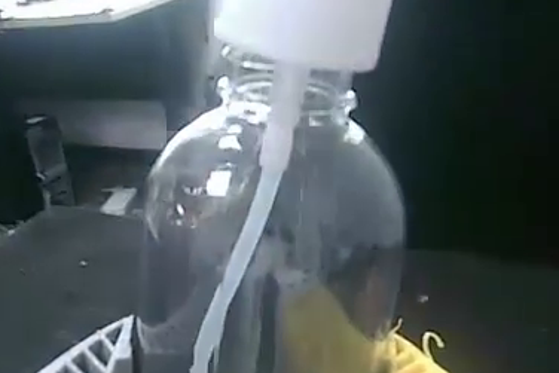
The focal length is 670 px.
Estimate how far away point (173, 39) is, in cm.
201.4
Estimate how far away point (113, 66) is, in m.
2.078
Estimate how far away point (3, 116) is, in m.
1.977
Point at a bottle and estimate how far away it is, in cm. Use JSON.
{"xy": [299, 363], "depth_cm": 10.0}
